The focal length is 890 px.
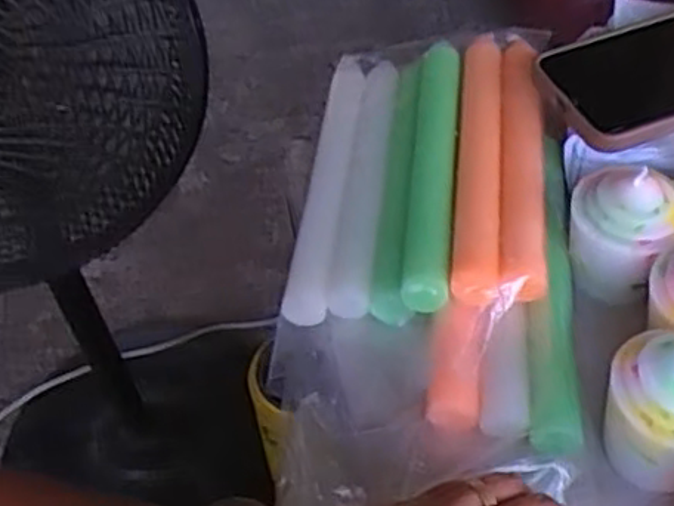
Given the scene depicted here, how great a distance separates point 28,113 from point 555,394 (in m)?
0.461

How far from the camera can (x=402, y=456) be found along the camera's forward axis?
1.350ft

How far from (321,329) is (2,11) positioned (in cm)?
34.4

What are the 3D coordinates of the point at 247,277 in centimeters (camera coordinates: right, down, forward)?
(-14.7, 4.0, 146.9)

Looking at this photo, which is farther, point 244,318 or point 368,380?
point 244,318

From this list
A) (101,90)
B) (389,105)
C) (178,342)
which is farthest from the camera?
(178,342)

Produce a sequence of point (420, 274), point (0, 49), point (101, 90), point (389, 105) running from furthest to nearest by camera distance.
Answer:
point (101, 90) → point (0, 49) → point (389, 105) → point (420, 274)

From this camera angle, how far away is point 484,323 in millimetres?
413

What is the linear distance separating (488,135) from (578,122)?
0.050 metres

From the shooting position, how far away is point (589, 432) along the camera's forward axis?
16.20 inches

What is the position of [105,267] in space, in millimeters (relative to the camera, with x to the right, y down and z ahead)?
(-386, 23, 1496)

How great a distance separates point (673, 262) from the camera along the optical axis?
15.86 inches

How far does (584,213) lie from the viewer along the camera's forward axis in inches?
17.11

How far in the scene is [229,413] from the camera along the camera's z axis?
1289mm

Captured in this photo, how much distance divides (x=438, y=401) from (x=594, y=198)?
126mm

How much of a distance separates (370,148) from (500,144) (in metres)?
0.075

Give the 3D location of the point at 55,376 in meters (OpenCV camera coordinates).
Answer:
(-0.412, 0.180, 1.315)

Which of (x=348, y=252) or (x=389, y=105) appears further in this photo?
(x=389, y=105)

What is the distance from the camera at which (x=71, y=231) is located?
0.809 meters

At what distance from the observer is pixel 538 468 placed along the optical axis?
0.381 m

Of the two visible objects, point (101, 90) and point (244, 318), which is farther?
point (244, 318)

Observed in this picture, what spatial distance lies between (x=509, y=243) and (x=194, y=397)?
937 mm

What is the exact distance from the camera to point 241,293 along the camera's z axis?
1.463 meters
